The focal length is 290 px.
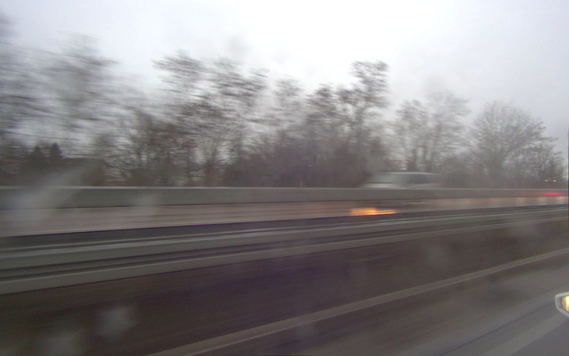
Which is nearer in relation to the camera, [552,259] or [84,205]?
[84,205]

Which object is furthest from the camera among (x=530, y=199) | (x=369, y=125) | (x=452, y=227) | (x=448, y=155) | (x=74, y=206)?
(x=448, y=155)

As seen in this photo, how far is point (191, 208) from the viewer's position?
10.5ft

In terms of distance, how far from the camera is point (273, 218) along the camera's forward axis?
3980 millimetres

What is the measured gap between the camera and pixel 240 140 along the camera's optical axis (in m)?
21.5

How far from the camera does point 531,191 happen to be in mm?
7646

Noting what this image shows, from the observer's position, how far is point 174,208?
10.4 ft

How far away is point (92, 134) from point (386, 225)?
17.8 m

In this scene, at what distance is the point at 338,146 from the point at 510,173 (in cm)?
3415

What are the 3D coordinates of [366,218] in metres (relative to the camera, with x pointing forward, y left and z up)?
(4.84, -1.33, -0.61)

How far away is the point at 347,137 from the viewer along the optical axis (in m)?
28.0

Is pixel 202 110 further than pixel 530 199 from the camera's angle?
Yes

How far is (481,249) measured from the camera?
5930 mm

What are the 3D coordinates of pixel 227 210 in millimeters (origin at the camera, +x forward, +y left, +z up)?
(3528, 712, -354)

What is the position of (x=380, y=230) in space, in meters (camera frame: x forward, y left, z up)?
(4.48, -1.44, -0.74)

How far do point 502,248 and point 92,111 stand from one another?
60.7 feet

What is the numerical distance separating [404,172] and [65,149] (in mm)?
29044

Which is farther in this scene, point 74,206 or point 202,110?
point 202,110

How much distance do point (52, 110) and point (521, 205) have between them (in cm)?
2065

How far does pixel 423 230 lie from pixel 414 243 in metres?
1.18

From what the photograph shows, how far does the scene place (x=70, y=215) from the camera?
2.69 m

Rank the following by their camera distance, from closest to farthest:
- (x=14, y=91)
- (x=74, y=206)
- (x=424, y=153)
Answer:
1. (x=74, y=206)
2. (x=14, y=91)
3. (x=424, y=153)

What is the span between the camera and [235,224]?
408cm
